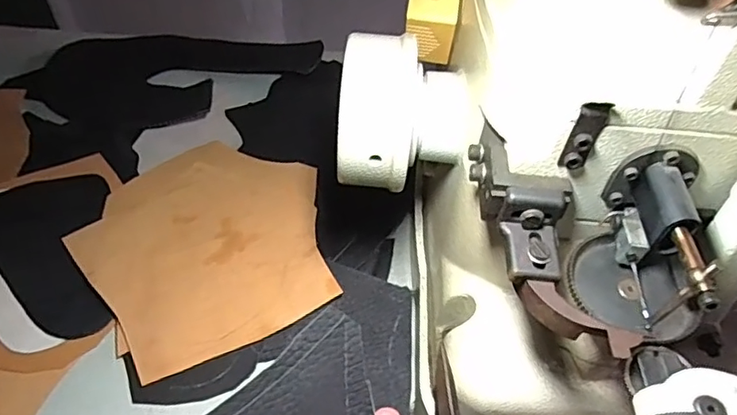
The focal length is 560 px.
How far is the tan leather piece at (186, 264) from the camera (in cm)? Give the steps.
Edge pixels: (90, 284), (315, 171)
Actual size ~ 19.7 cm
Size in the image = sqrt((315 - 90)**2 + (284 - 171)**2) = 252 px
Distance from the camera = focal length * actual size / size in the image = 560 * 19.7 / 252 = 43.8 cm
